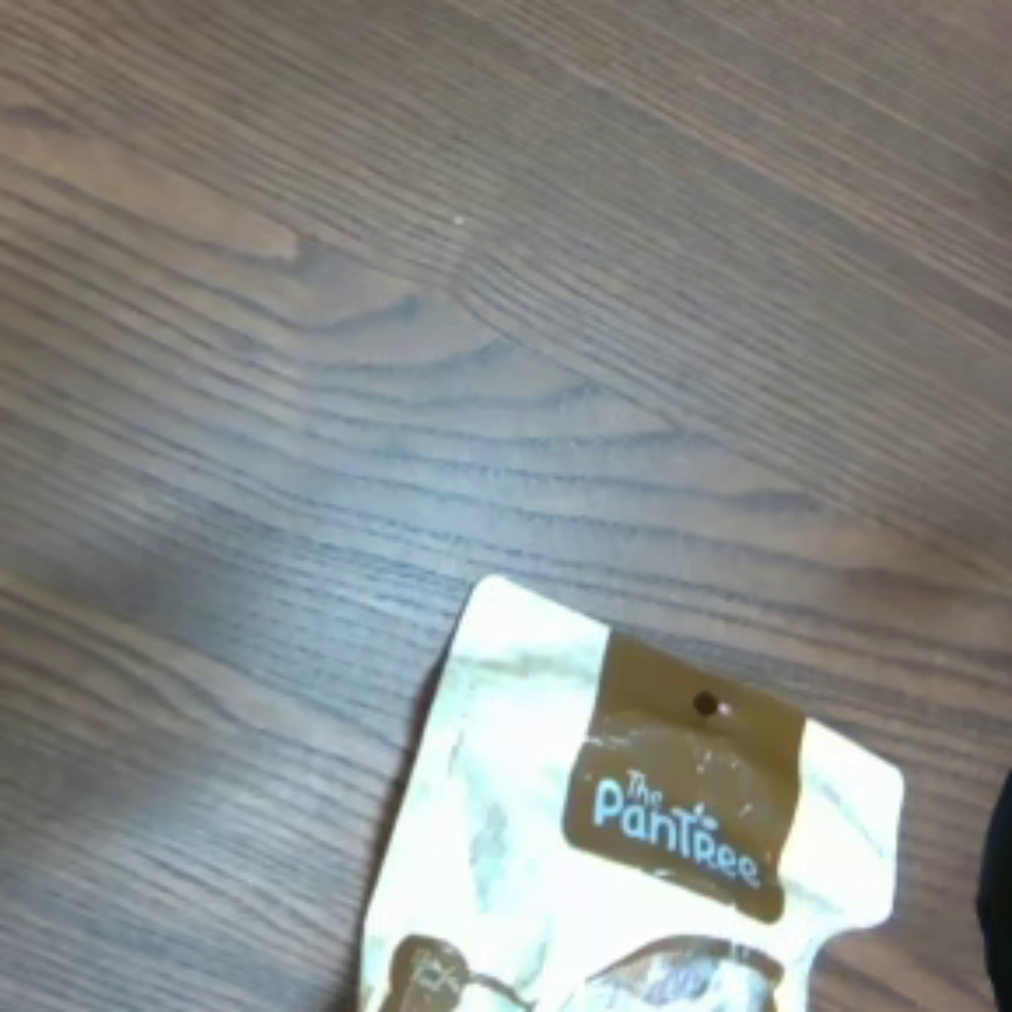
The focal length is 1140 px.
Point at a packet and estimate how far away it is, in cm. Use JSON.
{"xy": [646, 831], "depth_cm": 31.6}
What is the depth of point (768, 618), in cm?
35.9
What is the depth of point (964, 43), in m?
0.397
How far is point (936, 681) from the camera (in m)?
0.370
